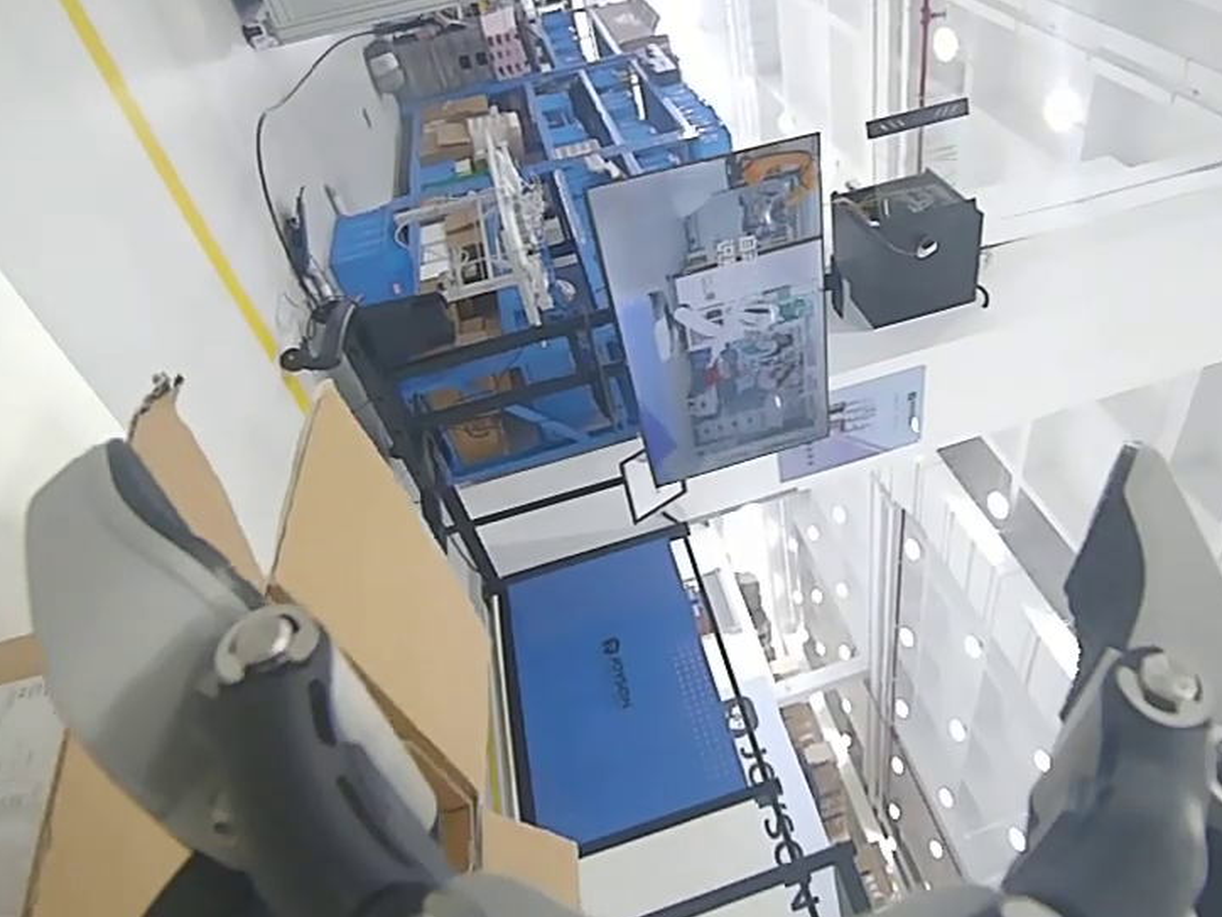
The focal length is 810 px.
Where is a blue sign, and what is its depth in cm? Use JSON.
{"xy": [625, 716], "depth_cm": 311.1}
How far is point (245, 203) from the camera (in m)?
2.33
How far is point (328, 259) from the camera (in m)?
2.89
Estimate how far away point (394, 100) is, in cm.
463.6
